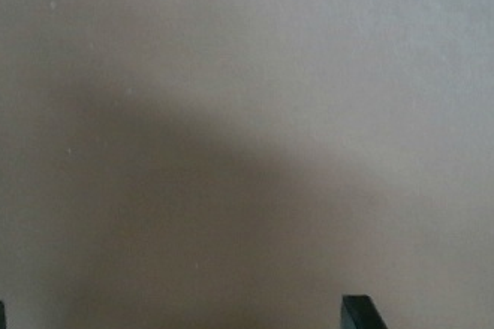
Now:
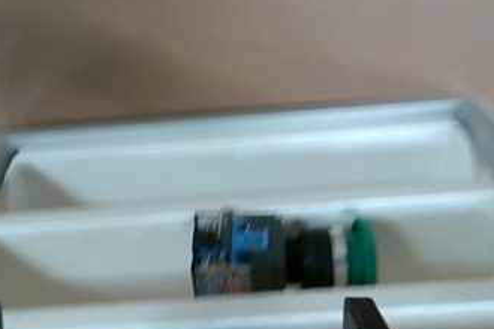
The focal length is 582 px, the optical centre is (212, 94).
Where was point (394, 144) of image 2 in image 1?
out of view
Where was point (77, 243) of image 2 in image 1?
out of view
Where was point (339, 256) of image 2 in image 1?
out of view
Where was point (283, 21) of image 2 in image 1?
[302, 328]
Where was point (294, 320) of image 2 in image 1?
out of view
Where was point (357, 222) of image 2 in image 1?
out of view
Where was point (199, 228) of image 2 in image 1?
out of view
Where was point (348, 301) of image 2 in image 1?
on the gripper
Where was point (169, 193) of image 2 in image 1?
out of view
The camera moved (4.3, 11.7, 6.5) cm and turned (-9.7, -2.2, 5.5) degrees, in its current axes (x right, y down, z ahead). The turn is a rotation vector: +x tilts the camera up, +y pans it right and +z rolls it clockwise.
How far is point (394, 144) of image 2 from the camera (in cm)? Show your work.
Same point in image 1: out of view, so can't triangulate
Estimated depth ≈ 31.4 cm
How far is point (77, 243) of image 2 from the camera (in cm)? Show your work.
Same point in image 1: out of view, so can't triangulate
Estimated depth ≈ 26.8 cm
